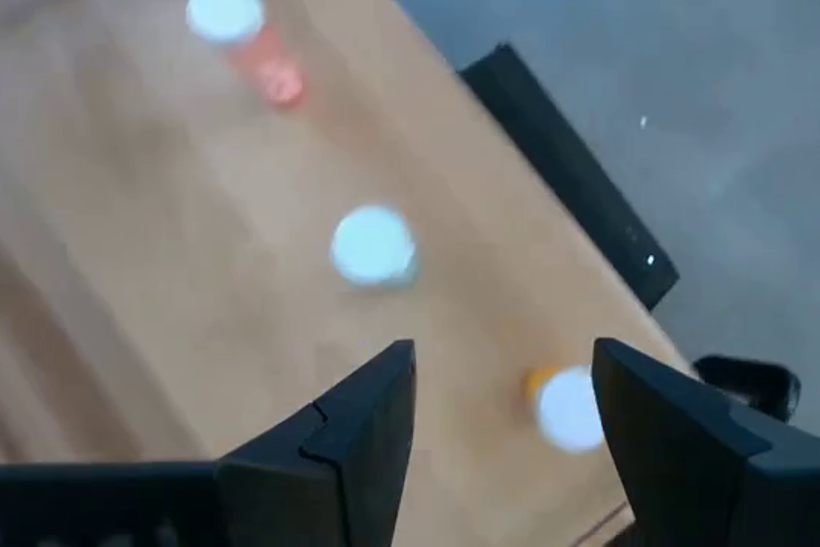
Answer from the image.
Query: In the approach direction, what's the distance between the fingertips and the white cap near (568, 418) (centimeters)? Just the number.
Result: 3.9
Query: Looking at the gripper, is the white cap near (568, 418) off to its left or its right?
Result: right
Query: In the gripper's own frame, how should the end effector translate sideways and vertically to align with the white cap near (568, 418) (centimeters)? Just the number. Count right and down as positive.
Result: [2.3, 4.6]
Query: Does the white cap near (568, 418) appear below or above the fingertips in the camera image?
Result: below
